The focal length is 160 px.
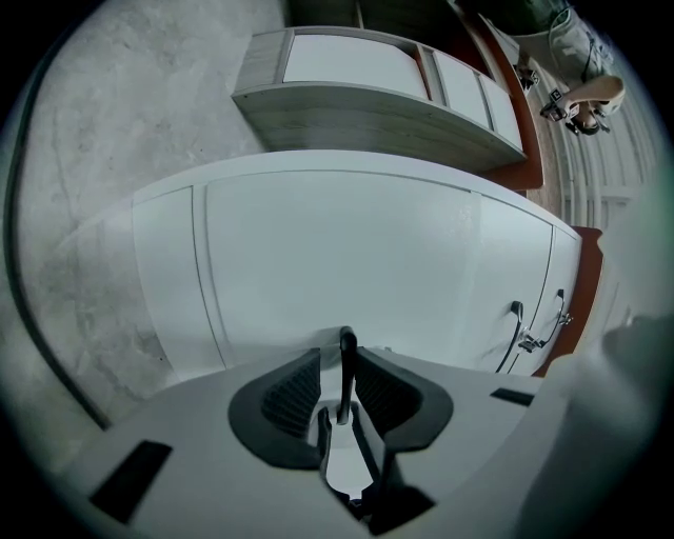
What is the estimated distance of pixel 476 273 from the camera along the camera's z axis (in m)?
0.101

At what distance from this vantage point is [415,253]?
92mm

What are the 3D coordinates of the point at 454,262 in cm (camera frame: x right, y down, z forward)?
(8.2, -0.5, 9.6)

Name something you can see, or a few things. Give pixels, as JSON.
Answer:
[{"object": "handle bar", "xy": [345, 364]}]

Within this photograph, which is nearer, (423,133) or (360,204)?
(360,204)

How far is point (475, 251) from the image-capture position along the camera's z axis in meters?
0.097

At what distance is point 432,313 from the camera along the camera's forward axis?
0.338 ft

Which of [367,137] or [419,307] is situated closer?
[419,307]

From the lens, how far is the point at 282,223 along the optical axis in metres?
0.079

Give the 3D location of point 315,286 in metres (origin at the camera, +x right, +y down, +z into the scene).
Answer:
(-0.012, 0.010, 0.090)

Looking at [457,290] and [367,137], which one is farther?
[367,137]

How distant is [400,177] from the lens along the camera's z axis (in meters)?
0.080

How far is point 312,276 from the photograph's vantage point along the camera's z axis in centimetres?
8.9

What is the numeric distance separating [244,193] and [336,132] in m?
0.394

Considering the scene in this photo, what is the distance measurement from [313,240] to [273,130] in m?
0.411

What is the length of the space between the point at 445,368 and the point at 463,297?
0.218 ft

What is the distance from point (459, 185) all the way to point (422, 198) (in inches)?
1.34

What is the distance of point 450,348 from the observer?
4.50 inches
